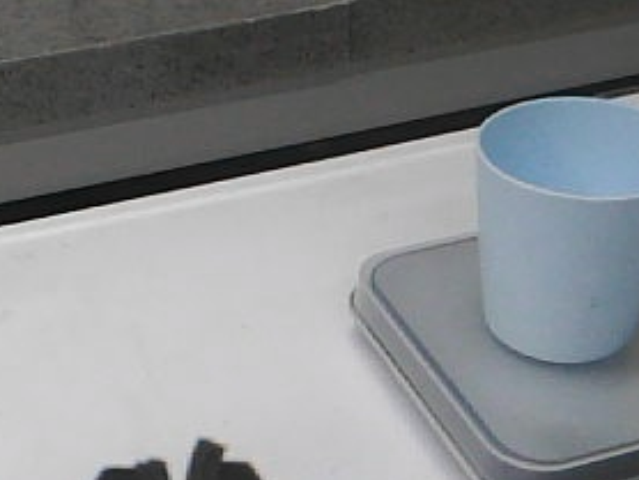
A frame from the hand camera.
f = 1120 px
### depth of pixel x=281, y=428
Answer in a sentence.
In this image, the depth of pixel x=281, y=428 is roughly 47.2 cm.

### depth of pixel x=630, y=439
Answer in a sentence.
In this image, the depth of pixel x=630, y=439 is roughly 42.1 cm.

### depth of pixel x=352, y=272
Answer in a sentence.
In this image, the depth of pixel x=352, y=272 is roughly 57.1 cm.

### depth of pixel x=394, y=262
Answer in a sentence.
In this image, the depth of pixel x=394, y=262 is roughly 51.2 cm.

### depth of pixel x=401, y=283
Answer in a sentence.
In this image, the depth of pixel x=401, y=283 is roughly 49.9 cm.

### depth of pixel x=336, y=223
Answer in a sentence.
In this image, the depth of pixel x=336, y=223 is roughly 60.7 cm.

